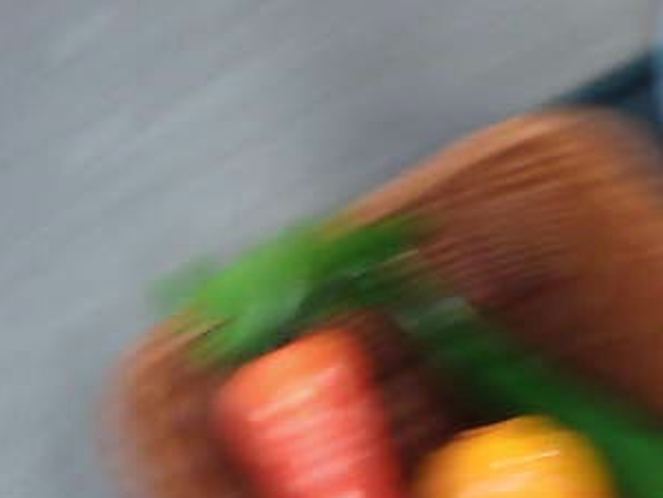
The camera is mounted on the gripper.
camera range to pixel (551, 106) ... 0.432 metres.
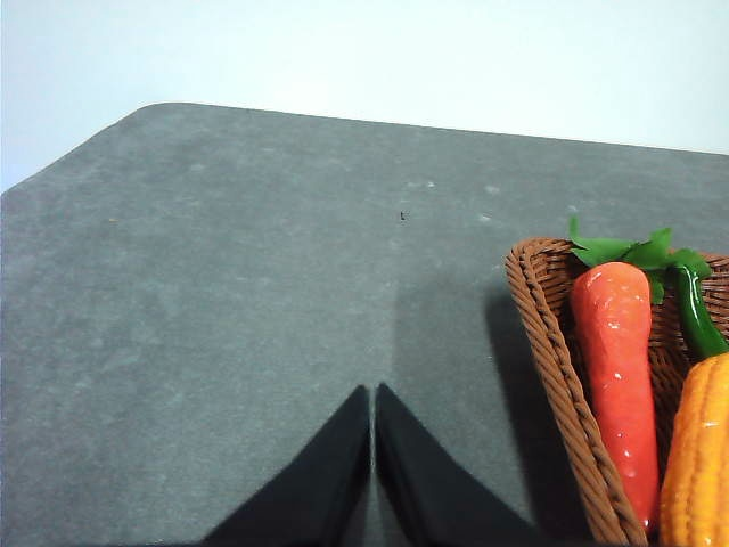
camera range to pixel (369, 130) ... 0.701 metres.
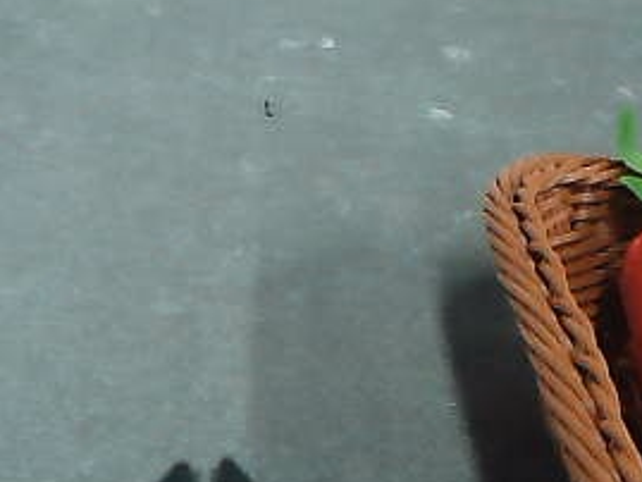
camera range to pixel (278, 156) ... 0.450 metres.
